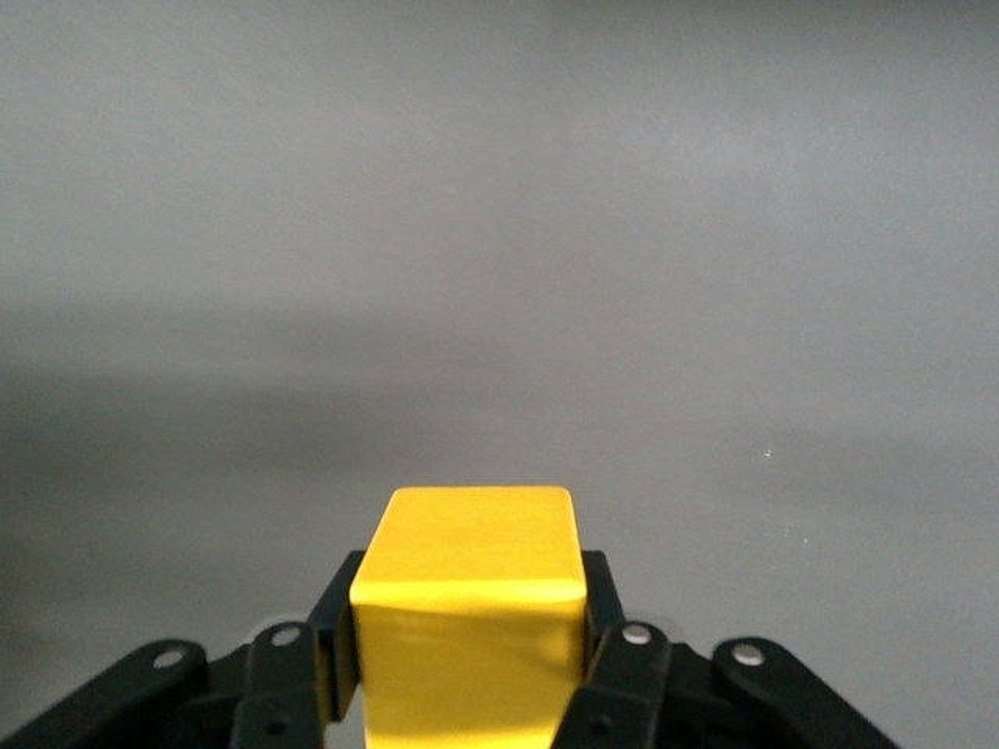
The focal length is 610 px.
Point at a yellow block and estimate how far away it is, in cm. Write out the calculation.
Location: (470, 584)
Edge pixels: (355, 617), (583, 617)
Apparent span = 583 - 355 = 228 px
Actual span: about 4.7 cm
Depth = focal length * actual span / apparent span = 610 * 4.7 / 228 = 12.6 cm
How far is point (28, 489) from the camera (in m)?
0.501
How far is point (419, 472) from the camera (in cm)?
48.2
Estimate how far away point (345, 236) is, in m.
0.428
